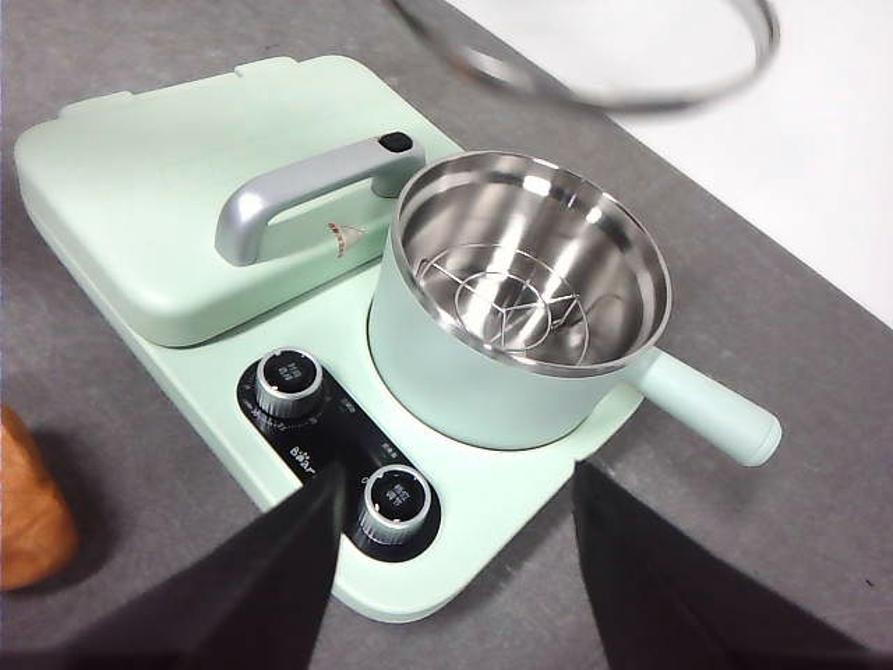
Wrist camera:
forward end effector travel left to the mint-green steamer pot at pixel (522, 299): 26.2 cm.
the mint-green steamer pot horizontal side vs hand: Right.
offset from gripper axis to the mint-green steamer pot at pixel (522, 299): Right by 4.0 cm, down by 4.8 cm.
